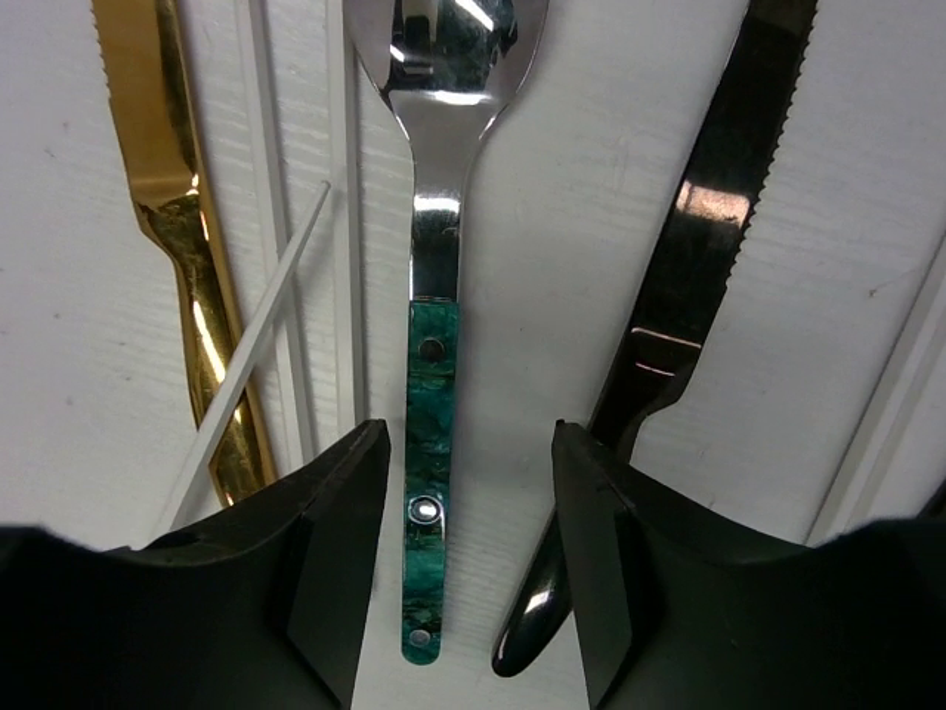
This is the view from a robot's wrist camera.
Does 10 centimetres of forward motion overshoot the gold knife at [139, 30], in terms of where the gripper's fingertips end up?
A) No B) Yes

B) Yes

To place the spoon at [448, 62] at the gold knife at [139, 30], which direction across the image would it travel, left or right?
A) right B) left

B) left

